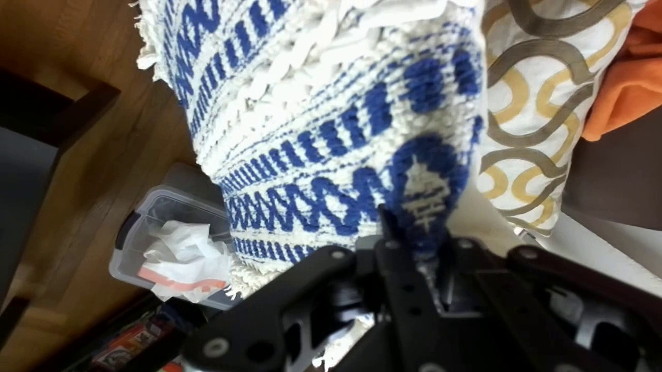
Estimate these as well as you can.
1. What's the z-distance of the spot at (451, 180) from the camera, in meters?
0.141 m.
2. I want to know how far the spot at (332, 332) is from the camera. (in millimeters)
119 mm.
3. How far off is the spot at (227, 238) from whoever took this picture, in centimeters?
103.1 cm.
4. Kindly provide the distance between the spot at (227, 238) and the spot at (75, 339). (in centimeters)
97.4 cm.
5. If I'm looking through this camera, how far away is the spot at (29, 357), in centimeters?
147.4 cm.
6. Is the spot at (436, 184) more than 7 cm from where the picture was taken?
Yes.
